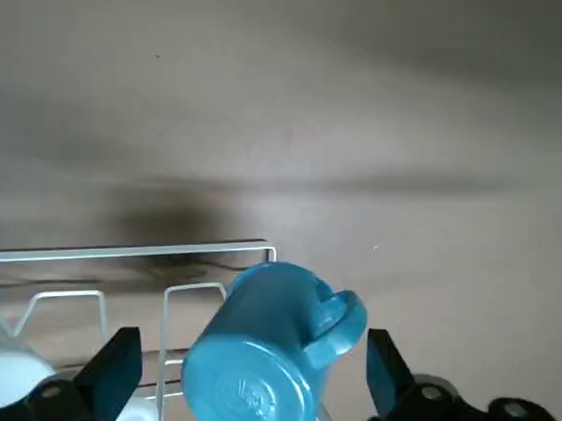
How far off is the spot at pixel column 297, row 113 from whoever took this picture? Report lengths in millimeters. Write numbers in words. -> Three hundred four millimetres.
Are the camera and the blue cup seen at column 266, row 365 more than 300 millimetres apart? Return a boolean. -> False
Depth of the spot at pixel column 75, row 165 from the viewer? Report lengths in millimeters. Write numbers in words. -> Two hundred sixty-one millimetres.
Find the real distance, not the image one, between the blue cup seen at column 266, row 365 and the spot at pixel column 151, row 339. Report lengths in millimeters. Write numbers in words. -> One hundred eighty-four millimetres.
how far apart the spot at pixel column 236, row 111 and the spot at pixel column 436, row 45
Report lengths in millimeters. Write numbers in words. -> One hundred eighty-five millimetres.
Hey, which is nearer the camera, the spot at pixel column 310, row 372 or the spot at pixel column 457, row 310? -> The spot at pixel column 310, row 372.
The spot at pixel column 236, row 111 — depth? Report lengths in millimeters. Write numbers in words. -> Two hundred eighty-eight millimetres.
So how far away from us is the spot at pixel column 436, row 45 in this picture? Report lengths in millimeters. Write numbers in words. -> Three hundred twenty-nine millimetres.
